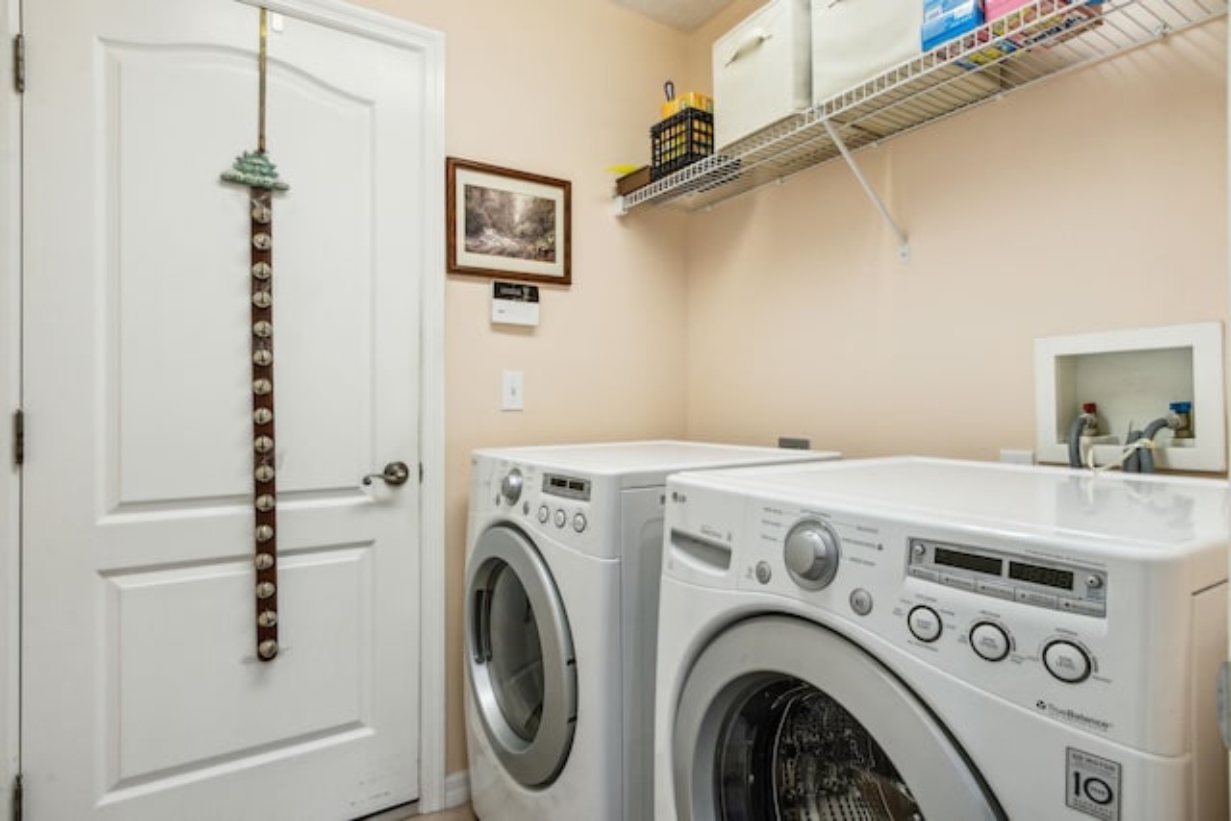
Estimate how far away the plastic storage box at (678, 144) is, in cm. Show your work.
Edge pixels: (710, 112), (652, 179)
True span ~ 24.7 cm
Span in pixels = sqrt((710 - 652)**2 + (179 - 112)**2) = 89 px
Focal length ~ 670 px
Depth = focal length * true span / span in pixels = 670 * 24.7 / 89 = 185.9 cm
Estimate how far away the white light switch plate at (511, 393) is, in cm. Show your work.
Edge pixels: (512, 370), (512, 411)
True span ~ 12.2 cm
Span in pixels = 411 - 370 = 41 px
Depth = focal length * true span / span in pixels = 670 * 12.2 / 41 = 199.4 cm
